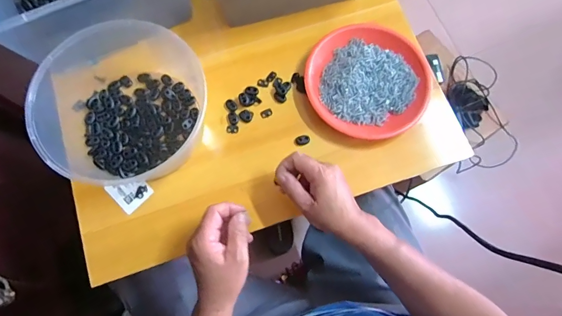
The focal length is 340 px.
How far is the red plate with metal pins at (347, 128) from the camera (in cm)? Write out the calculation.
Endpoints: (303, 79), (432, 79)
Real size ≈ 20.2 cm
Apparent size = 432 − 303 = 129 px
Depth = focal length × real size / apparent size = 340 × 20.2 / 129 = 53.2 cm
